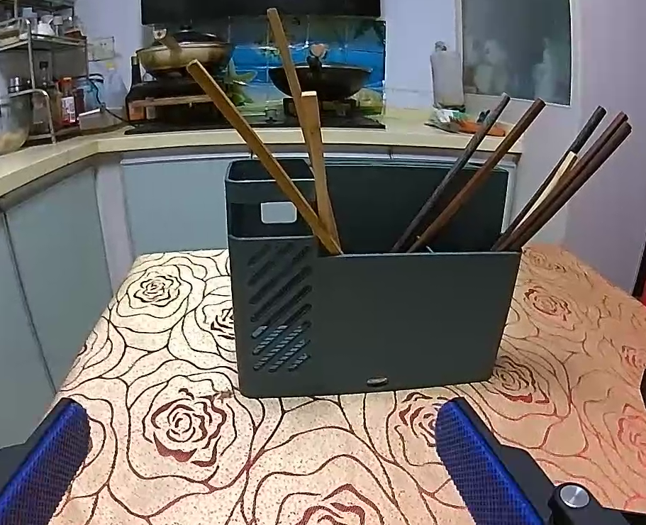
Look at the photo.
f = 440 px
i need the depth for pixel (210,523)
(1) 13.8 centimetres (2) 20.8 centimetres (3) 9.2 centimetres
2
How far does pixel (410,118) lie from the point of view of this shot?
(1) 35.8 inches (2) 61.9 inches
2
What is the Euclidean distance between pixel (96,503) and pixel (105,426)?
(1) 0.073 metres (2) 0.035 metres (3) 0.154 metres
1
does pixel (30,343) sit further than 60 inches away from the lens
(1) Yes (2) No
2
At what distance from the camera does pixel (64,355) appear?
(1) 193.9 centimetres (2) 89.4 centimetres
2
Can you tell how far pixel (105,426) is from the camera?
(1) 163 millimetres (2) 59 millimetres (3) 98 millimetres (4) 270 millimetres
4
